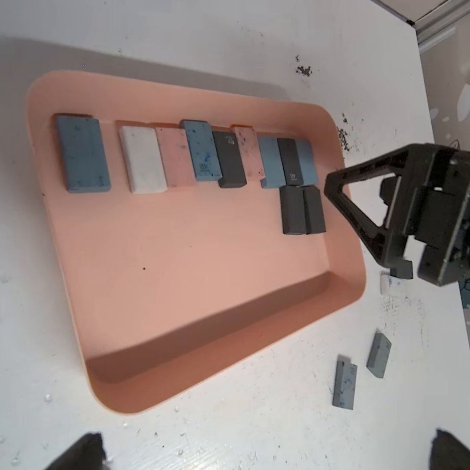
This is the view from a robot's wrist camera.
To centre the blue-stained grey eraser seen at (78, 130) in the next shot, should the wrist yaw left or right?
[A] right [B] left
[B] left
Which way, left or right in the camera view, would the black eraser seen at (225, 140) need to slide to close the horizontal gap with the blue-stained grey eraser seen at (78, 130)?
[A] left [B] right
[A] left
